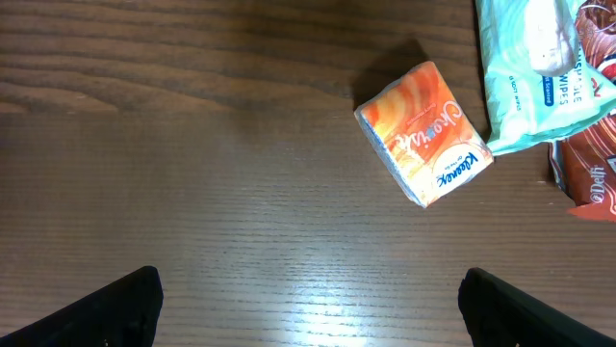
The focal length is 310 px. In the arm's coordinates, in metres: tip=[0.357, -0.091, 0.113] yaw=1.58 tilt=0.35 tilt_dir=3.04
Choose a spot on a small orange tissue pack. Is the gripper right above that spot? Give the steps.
Small orange tissue pack: at (433, 150)
Spot straight below the gripper: (302, 204)
Error right in the image: about 0.075 m
Error up in the image: about 0.038 m
Image right, in the arm's axes = (cos(yaw), sin(yaw)) = (cos(1.58), sin(1.58)) = (-0.009, 1.000)
Image up, in the arm's axes = (-sin(yaw), cos(yaw)) = (-1.000, -0.009)
Move = error right * image right + error up * image up = 0.075 * (-0.009, 1.000) + 0.038 * (-1.000, -0.009) = (-0.039, 0.075) m
New position = tip + move = (0.357, -0.091) + (-0.039, 0.075) = (0.318, -0.016) m
Length of the move = sqrt((-0.039)^2 + 0.075^2) = 0.085 m
Lined up (within 0.02 m)? 0.085 >= 0.02, so no
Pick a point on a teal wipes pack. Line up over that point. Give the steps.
Teal wipes pack: at (542, 107)
Spot straight below the gripper: (302, 204)
Error right in the image: about 0.139 m
Error up in the image: about 0.065 m
Image right, in the arm's axes = (cos(yaw), sin(yaw)) = (cos(1.58), sin(1.58)) = (-0.009, 1.000)
Image up, in the arm's axes = (-sin(yaw), cos(yaw)) = (-1.000, -0.009)
Move = error right * image right + error up * image up = 0.139 * (-0.009, 1.000) + 0.065 * (-1.000, -0.009) = (-0.066, 0.138) m
New position = tip + move = (0.357, -0.091) + (-0.066, 0.138) = (0.291, 0.047) m
Length of the move = sqrt((-0.066)^2 + 0.138^2) = 0.153 m
Lined up before the move (within 0.02 m)? 0.153 >= 0.02, so no
